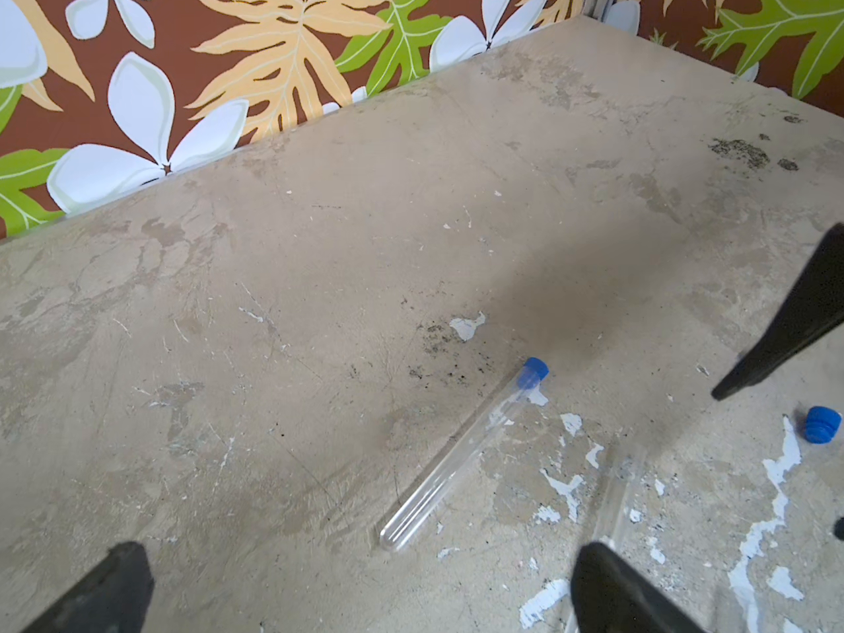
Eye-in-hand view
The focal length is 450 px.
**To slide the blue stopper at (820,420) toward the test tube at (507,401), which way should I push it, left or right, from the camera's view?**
left

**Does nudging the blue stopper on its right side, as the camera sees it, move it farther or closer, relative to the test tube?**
closer

